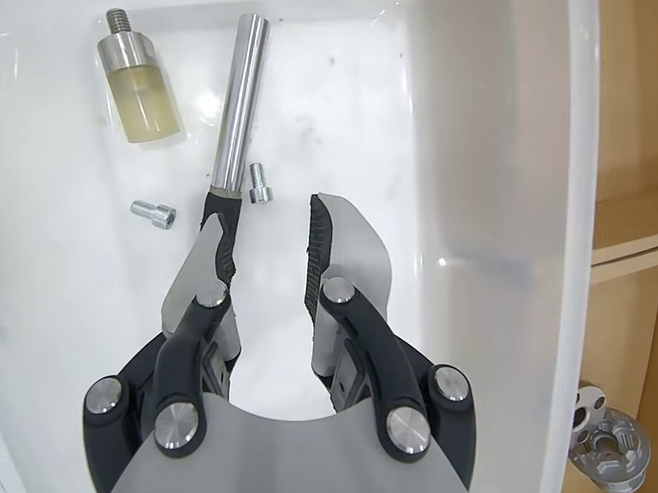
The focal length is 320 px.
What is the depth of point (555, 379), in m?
0.13
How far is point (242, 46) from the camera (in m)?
0.16
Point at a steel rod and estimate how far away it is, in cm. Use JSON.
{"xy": [241, 102], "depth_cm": 16.6}
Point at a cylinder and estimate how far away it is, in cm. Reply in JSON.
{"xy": [136, 83], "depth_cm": 14.4}
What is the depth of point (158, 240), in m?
0.18
